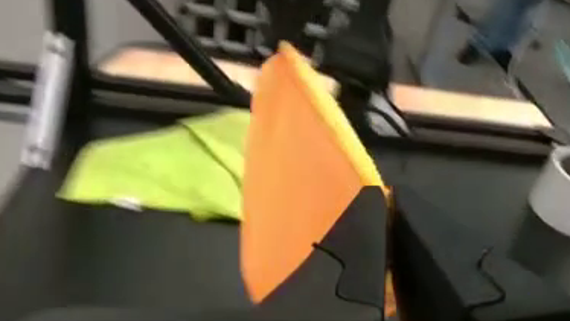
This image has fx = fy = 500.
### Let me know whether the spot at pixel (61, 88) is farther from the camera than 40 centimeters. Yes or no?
Yes

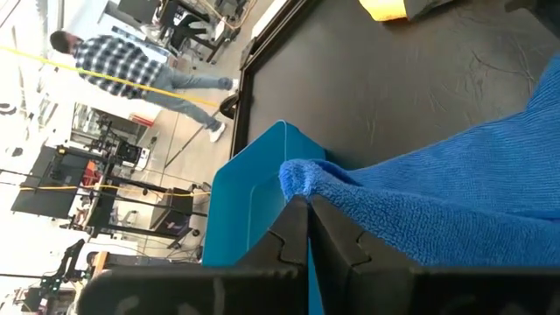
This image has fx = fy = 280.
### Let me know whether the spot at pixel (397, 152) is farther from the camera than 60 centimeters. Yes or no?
No

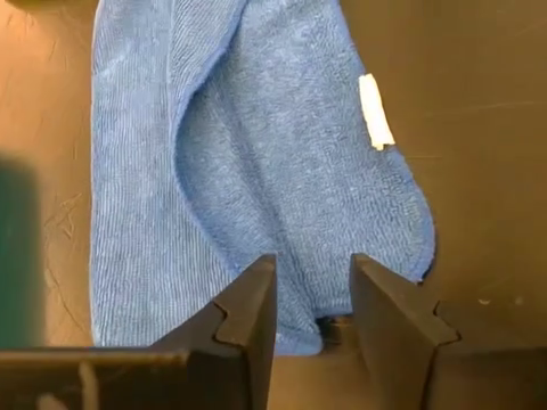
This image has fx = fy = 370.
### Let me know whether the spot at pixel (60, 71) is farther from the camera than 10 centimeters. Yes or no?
Yes

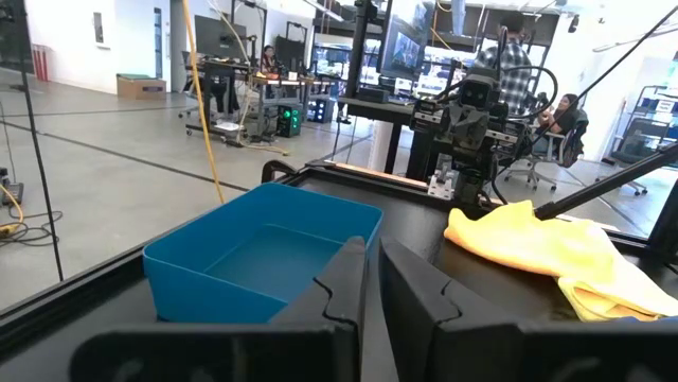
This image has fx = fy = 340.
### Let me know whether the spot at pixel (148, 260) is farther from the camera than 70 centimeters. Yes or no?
No

